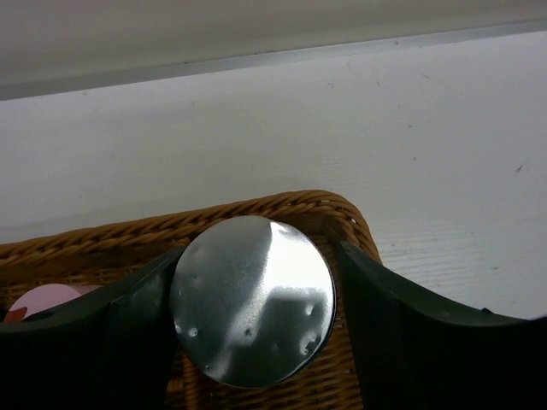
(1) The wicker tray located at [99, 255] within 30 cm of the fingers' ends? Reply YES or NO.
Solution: YES
